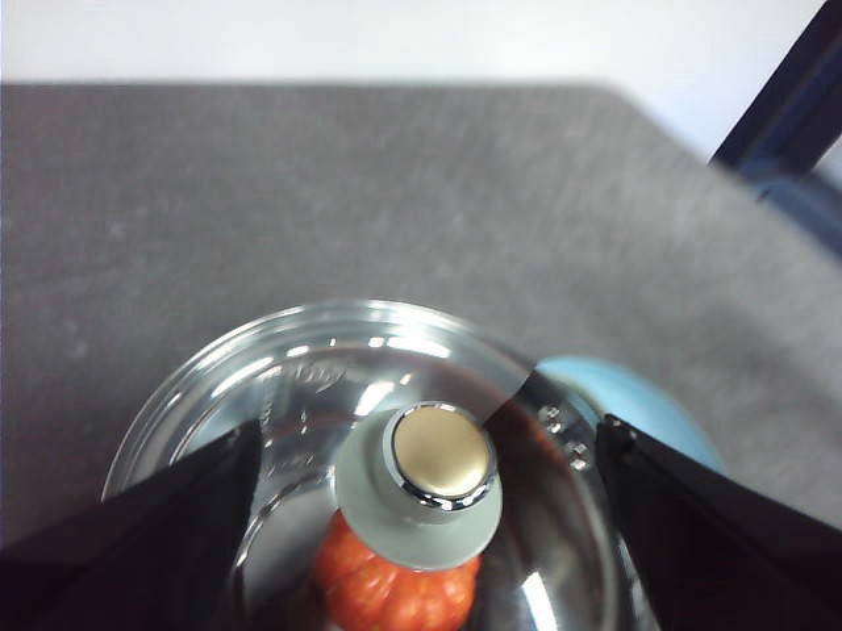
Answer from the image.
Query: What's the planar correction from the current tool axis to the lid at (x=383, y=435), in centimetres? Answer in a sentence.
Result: Aligning the claw with the lid at (x=383, y=435) in the tool frame takes 1.8 centimetres to the left and 5.0 centimetres down.
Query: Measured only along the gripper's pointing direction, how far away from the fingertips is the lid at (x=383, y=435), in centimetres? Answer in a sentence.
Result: The axial distance from the jaws to the lid at (x=383, y=435) is 8.1 centimetres.
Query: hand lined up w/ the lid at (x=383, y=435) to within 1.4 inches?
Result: no
